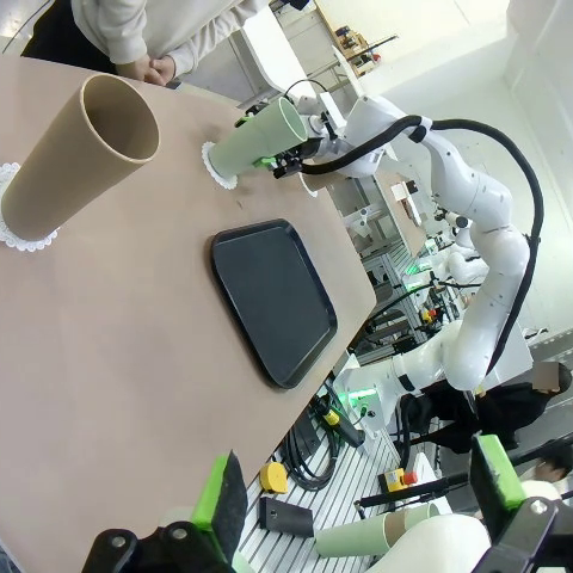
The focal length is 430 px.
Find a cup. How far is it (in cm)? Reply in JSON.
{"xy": [271, 131], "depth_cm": 67.6}
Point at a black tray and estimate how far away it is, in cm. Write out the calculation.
Pixel: (269, 281)
Edge pixels: (243, 228), (310, 367)
Size in the image = sqrt((310 - 243)**2 + (367 - 228)**2) = 154 px
Physical size ~ 26.3 cm
Depth = focal length * physical size / size in the image = 430 * 26.3 / 154 = 73.4 cm
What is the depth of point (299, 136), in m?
0.682
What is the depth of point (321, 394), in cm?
103.9
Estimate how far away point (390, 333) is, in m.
2.976
